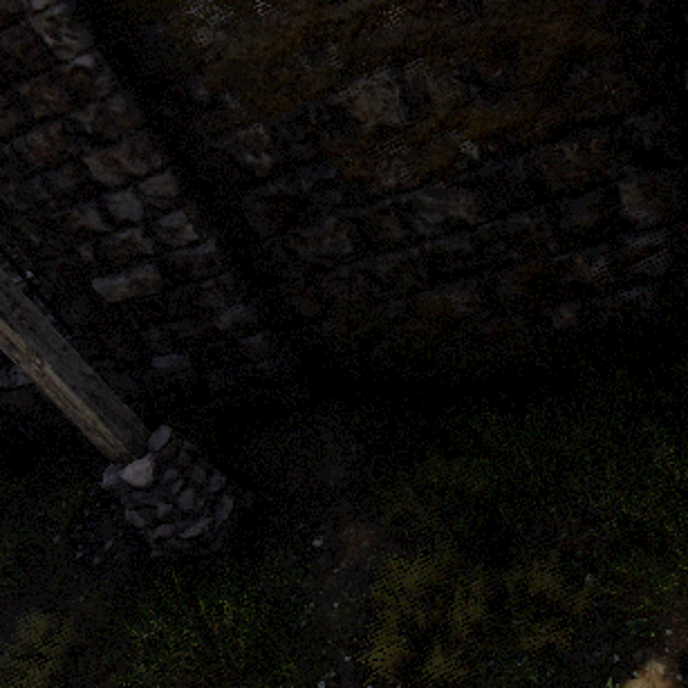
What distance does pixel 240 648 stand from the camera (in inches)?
202

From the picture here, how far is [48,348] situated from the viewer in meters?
5.51

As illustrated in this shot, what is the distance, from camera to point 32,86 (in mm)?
6018

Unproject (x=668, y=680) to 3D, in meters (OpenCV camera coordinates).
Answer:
(2.06, 2.13, 4.20)

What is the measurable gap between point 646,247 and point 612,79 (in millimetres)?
1371

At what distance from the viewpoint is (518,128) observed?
18.1 feet

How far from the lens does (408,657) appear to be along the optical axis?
469 centimetres

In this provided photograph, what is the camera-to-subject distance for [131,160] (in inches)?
244

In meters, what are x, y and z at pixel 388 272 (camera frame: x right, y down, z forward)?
(0.44, -0.61, 6.60)

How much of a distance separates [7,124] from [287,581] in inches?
173

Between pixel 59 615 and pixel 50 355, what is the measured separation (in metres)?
3.01

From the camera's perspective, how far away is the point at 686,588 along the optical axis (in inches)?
181

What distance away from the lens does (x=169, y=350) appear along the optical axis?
7.42 metres

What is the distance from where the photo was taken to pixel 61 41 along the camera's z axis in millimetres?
5733

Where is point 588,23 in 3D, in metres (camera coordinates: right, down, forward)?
(1.67, -2.12, 4.98)
